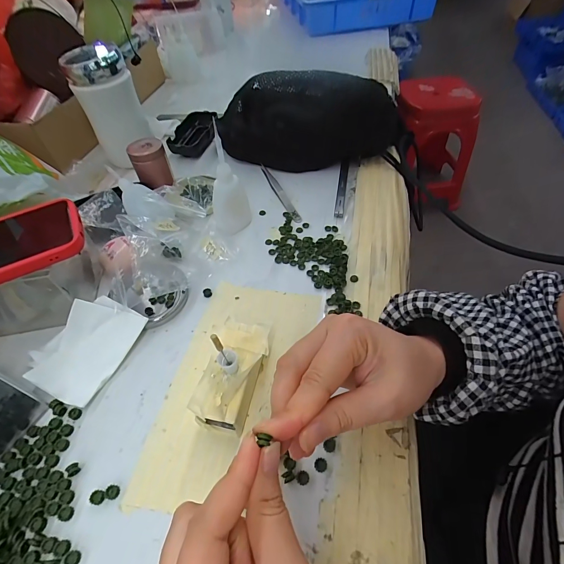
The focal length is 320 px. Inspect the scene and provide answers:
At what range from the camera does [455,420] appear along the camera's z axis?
0.23 meters

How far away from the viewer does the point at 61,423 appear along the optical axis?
0.26 m

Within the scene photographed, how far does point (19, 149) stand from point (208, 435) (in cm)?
39.8

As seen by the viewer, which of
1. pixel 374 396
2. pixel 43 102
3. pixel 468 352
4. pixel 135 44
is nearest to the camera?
pixel 374 396

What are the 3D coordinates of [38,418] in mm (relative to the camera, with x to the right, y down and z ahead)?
(-196, 110, 259)

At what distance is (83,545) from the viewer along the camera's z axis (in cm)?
21.1

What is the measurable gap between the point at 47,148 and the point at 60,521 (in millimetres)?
468

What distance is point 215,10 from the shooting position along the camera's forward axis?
0.78m

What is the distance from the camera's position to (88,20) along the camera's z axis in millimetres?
511

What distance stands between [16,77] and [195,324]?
17.12 inches

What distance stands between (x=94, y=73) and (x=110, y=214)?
0.19 meters

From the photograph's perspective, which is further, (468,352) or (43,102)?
(43,102)

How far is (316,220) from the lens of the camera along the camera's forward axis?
395 mm

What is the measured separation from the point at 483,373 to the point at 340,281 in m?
0.15

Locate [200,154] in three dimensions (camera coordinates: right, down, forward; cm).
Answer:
(-12.6, -19.7, 49.6)

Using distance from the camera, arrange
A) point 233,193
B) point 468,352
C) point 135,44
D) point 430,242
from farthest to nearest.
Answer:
point 430,242 → point 135,44 → point 233,193 → point 468,352

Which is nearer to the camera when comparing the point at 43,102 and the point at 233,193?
the point at 233,193

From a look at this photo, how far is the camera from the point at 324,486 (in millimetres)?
224

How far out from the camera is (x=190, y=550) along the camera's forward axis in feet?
0.42

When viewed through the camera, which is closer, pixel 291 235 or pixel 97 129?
pixel 291 235

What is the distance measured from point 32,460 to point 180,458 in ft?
0.36

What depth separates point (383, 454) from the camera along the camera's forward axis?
0.770 feet

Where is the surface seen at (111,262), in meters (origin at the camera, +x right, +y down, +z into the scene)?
(-0.182, -0.021, 0.344)
